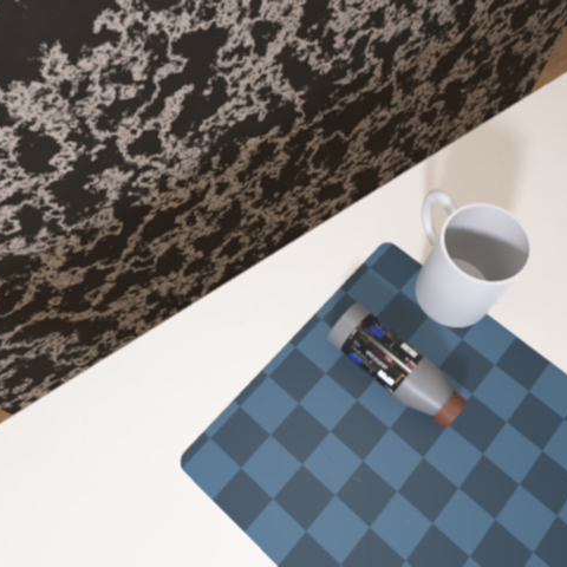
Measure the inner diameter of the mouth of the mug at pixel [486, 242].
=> 7 centimetres
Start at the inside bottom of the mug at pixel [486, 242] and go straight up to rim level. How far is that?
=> 9 centimetres
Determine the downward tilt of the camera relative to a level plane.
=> 66 degrees
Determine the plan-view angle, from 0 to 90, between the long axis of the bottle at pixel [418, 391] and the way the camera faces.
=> 47 degrees
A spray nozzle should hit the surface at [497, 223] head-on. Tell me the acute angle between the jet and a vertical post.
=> 90 degrees
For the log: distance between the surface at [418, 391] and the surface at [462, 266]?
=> 15 centimetres
